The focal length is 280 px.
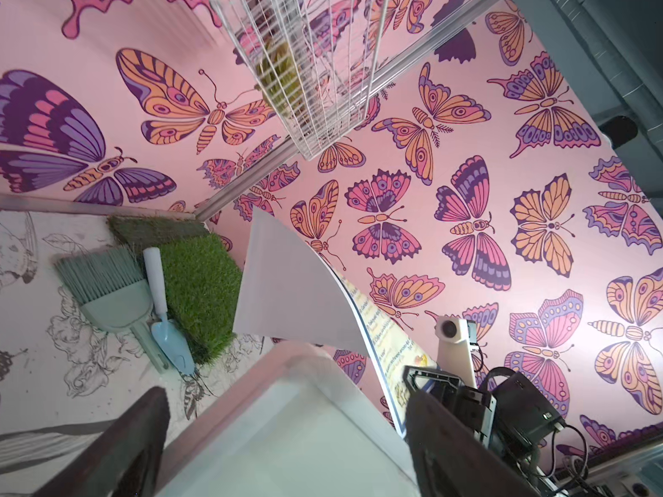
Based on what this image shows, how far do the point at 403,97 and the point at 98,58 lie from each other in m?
0.69

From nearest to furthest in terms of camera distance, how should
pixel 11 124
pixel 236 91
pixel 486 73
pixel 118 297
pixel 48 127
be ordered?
pixel 11 124, pixel 48 127, pixel 118 297, pixel 236 91, pixel 486 73

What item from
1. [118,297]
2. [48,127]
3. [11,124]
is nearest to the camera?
[11,124]

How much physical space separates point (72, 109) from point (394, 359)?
454mm

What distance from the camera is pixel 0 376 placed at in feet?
0.71

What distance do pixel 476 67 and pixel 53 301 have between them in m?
0.95

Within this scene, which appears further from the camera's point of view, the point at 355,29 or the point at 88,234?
the point at 355,29

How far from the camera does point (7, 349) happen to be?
0.754 feet

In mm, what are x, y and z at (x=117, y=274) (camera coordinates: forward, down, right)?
(385, 36, -320)

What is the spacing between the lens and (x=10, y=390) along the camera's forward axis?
8.64 inches

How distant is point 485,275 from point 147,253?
0.78m

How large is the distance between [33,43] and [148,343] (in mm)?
343

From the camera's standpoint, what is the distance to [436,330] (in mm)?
432

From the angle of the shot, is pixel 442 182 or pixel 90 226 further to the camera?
pixel 442 182

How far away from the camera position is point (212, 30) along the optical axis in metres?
0.33

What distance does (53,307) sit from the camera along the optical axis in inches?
11.22

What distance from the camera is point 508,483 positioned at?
0.06 m

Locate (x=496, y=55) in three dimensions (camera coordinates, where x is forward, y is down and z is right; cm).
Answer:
(75.9, -44.4, 39.7)

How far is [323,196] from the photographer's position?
31.31 inches

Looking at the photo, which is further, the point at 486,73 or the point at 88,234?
the point at 486,73

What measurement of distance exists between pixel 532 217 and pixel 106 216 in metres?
0.93

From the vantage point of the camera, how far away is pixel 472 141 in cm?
77.3

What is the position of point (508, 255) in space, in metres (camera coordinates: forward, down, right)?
(0.787, 0.015, 0.434)
